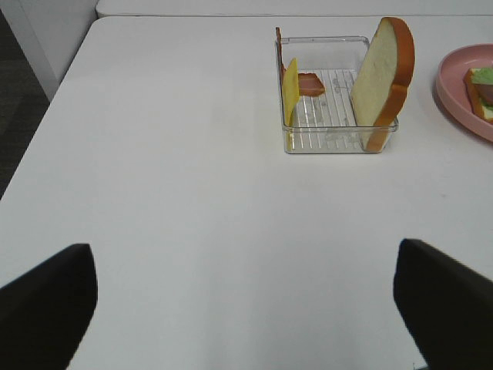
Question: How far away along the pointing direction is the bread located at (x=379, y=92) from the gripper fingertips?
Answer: 0.336 m.

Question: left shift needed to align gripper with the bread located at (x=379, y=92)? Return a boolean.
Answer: False

